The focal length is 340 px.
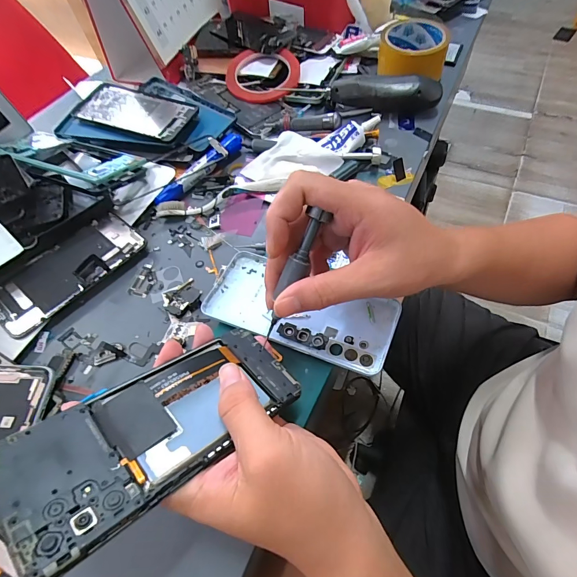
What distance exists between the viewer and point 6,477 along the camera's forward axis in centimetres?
16.6

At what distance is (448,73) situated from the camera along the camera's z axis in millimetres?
519

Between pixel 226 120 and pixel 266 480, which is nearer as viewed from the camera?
pixel 266 480

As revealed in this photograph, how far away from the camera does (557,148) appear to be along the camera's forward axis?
141.8cm

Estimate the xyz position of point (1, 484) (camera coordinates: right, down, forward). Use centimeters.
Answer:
(-13.1, 9.1, 16.4)

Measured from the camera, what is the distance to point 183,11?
56.5 centimetres

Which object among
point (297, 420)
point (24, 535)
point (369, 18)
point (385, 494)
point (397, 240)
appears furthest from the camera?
point (369, 18)

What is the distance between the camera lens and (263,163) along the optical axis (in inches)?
16.70

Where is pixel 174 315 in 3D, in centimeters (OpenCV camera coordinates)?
(-10.6, 2.7, 33.1)

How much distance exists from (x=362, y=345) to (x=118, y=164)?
0.343 meters

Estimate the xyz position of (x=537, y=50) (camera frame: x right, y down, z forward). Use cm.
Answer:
(136.0, -128.9, 183.3)

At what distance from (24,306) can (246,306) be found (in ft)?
0.692

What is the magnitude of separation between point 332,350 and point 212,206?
22.5 cm

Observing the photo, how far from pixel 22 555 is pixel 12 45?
131.2 centimetres

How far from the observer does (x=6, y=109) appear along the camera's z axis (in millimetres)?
479

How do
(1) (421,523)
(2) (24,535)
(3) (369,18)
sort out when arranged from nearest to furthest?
(2) (24,535) < (1) (421,523) < (3) (369,18)

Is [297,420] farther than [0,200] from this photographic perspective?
No

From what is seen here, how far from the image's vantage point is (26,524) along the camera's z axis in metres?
0.154

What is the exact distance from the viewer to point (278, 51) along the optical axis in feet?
1.741

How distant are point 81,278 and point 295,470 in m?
0.283

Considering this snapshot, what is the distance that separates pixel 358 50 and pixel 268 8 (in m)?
0.197

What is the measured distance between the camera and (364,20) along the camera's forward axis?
56.1 cm

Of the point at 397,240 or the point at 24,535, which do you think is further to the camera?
the point at 397,240
